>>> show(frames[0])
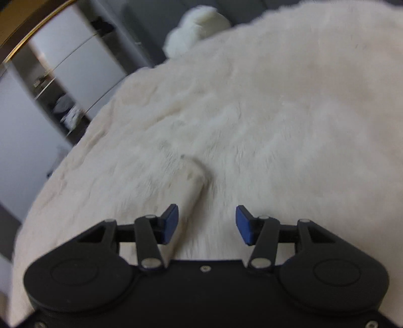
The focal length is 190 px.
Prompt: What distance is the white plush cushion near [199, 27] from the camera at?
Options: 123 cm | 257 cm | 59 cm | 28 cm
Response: 59 cm

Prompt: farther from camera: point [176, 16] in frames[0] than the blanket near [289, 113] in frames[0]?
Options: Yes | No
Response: Yes

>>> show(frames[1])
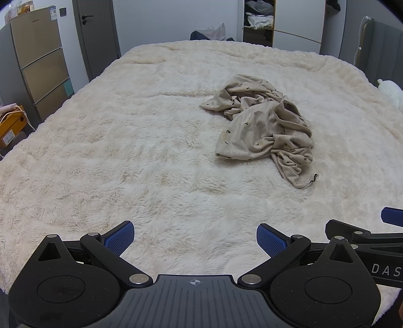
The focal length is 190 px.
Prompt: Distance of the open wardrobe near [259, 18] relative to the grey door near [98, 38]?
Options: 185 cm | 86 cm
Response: 185 cm

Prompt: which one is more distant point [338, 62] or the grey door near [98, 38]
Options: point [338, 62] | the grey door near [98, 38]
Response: the grey door near [98, 38]

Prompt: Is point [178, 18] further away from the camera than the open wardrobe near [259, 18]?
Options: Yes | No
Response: Yes

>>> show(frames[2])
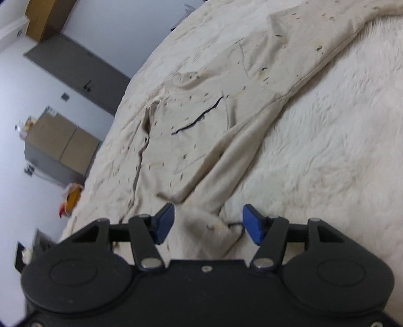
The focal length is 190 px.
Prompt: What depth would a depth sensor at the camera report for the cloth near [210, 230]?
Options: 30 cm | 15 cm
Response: 15 cm

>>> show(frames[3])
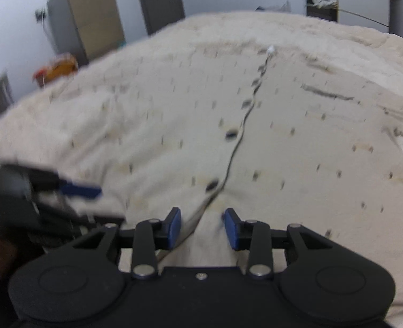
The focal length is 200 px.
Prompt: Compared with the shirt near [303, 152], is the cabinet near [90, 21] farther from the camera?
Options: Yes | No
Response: Yes

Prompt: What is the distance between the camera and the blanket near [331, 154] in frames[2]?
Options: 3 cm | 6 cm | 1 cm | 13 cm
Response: 13 cm

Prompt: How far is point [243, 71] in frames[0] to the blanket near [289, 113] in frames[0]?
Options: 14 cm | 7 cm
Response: 14 cm

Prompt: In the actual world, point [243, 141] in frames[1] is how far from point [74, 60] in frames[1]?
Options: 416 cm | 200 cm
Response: 200 cm

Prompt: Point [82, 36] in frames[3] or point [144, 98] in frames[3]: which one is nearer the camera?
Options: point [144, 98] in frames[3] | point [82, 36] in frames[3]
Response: point [144, 98] in frames[3]

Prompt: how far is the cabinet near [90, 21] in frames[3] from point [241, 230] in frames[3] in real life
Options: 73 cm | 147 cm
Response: 147 cm

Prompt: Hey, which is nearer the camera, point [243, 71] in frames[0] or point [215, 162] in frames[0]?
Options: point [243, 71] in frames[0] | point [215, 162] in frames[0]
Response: point [215, 162] in frames[0]

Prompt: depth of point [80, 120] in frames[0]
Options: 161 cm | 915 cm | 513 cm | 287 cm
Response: 161 cm

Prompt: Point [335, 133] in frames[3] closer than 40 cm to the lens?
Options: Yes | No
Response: Yes

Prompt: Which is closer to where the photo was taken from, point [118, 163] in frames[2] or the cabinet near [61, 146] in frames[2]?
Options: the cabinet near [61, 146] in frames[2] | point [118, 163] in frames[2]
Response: point [118, 163] in frames[2]

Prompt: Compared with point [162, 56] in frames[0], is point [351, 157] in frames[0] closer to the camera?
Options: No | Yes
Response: Yes

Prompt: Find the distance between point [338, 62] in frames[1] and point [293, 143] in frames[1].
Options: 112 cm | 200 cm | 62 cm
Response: 112 cm

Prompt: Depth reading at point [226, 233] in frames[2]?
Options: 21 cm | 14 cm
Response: 14 cm

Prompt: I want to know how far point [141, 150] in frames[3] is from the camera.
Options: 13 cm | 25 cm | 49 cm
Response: 25 cm

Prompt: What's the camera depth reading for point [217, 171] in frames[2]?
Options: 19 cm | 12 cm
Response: 19 cm

